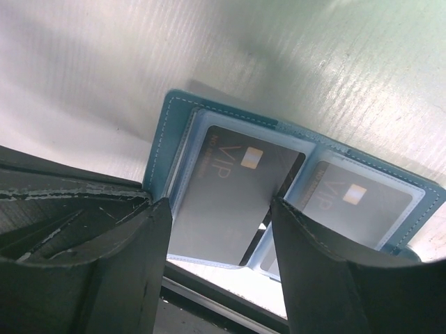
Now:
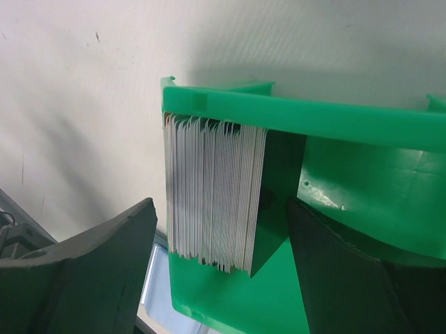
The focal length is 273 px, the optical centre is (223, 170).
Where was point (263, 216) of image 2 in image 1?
moved
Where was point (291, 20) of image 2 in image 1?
out of view
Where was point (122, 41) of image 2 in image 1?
out of view
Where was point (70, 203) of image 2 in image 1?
out of view
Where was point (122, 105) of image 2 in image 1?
out of view
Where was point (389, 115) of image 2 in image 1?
moved
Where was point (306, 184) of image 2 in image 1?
out of view
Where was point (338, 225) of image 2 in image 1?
on the gripper
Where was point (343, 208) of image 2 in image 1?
out of view
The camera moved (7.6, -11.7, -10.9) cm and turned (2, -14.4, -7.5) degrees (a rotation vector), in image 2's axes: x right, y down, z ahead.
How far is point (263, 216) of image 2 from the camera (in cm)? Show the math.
Same point in image 1: it moved, so can't triangulate
Depth ≈ 14.1 cm
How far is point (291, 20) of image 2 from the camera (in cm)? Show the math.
Same point in image 1: out of view, so can't triangulate
Depth ≈ 14.7 cm
